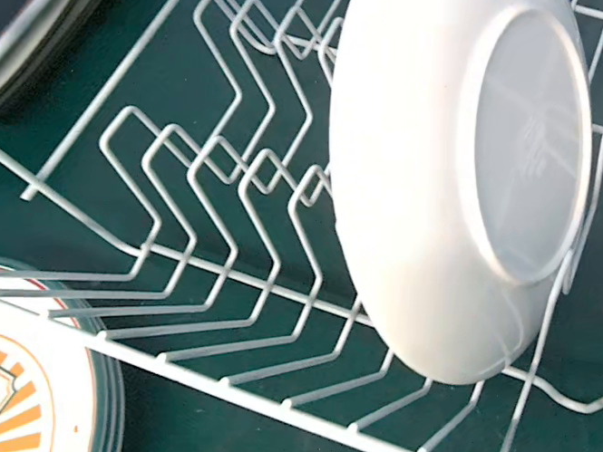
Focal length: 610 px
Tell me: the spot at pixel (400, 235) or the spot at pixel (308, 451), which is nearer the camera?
the spot at pixel (400, 235)
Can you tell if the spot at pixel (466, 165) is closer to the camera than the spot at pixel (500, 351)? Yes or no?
yes
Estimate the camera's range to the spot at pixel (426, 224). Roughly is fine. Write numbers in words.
eight inches
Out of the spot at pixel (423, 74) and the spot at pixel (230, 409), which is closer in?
the spot at pixel (423, 74)
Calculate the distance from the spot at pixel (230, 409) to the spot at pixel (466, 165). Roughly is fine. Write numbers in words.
eight inches
